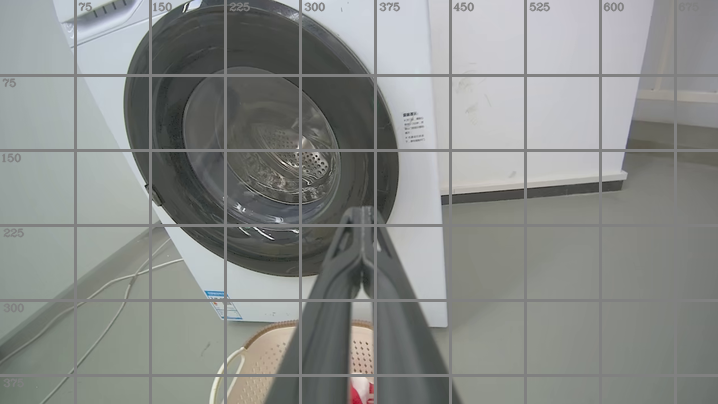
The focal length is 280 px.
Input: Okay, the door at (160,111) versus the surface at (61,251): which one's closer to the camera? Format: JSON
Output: {"result": "door at (160,111)"}
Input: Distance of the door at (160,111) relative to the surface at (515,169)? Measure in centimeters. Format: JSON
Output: {"result_cm": 106.4}
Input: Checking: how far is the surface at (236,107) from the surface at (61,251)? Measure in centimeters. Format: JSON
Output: {"result_cm": 108.7}
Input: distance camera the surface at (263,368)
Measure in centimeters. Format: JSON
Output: {"result_cm": 58.3}
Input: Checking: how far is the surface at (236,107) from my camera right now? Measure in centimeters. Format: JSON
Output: {"result_cm": 49.4}
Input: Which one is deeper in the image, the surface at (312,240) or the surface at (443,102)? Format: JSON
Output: {"result": "surface at (443,102)"}
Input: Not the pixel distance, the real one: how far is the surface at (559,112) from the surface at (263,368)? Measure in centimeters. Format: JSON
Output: {"result_cm": 112.1}
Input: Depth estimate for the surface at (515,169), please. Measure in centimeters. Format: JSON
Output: {"result_cm": 102.1}
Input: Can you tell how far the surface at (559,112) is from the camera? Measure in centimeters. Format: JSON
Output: {"result_cm": 90.6}
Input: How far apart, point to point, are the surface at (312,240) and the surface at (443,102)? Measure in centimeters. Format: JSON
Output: {"result_cm": 68.7}
